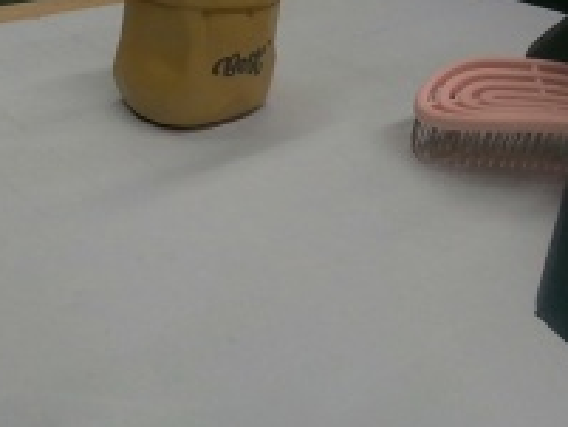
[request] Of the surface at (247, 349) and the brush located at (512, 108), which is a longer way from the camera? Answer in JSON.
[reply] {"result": "brush located at (512, 108)"}
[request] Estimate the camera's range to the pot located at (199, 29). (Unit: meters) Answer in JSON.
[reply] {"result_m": 0.281}
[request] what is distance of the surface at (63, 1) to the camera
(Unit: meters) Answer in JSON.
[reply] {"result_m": 0.505}
